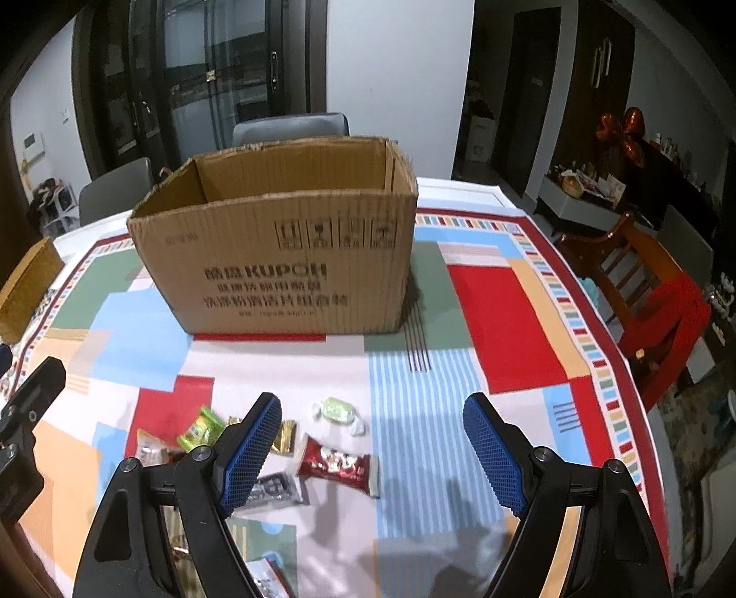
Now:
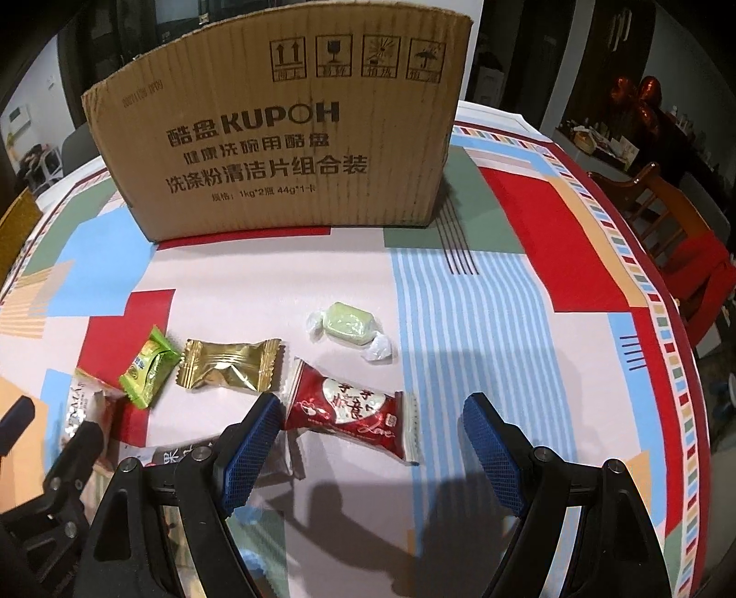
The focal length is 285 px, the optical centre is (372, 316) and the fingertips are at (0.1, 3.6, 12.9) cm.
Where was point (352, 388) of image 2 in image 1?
[338, 452]
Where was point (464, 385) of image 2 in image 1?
[414, 453]
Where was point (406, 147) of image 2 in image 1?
[374, 289]
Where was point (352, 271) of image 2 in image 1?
[340, 372]
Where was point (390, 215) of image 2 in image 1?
[367, 328]
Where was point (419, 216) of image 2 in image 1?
[389, 327]
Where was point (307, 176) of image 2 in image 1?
[307, 307]
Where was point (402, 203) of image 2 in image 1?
[375, 321]
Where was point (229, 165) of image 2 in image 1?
[251, 296]
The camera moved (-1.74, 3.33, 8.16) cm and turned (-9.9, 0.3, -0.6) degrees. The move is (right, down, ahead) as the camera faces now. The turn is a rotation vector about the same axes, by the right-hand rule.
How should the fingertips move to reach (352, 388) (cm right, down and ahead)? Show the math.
Match in image 1: (338, 452)
Lens distortion: too large to triangulate
Depth by eye ≈ 11.9 cm
Right of the camera = (x − centre x) × depth ÷ focal length = (352 − 372) × 11.9 ÷ 285 = -0.8 cm
Down from the camera = (y − centre y) × depth ÷ focal length = (388 − 316) × 11.9 ÷ 285 = 3.0 cm
Offset = (right, down, depth) − fingertips = (-0.8, 3.0, 11.9) − (0.1, 3.6, 12.9) = (-0.9, -0.6, -1.0) cm
Between the fingers? yes
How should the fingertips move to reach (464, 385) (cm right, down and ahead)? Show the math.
Match in image 1: (414, 453)
Lens distortion: small
Corrected for the turn = (414, 453) rotated by (9.9, -0.3, 0.6) degrees = (409, 397)
Shift in x = 409 − 464 = -55 px
Pixels from centre = 409 − 372 = 37 px
Depth = (focal length × move right − pixels from centre × move ahead) ÷ shift = (285 × (-1.74) − 37 × 8.16) ÷ (-55) = (-495.9 − 301.92) ÷ (-55) = -797.82 ÷ (-55) = 14.5 cm
Right of the camera ≈ 5.0 cm
Down from the camera ≈ 3.7 cm
Offset = (right, down, depth) − fingertips = (5.0, 3.7, 14.5) − (0.1, 3.6, 12.9) = (4.9, 0.1, 1.6) cm
Between the fingers? maybe
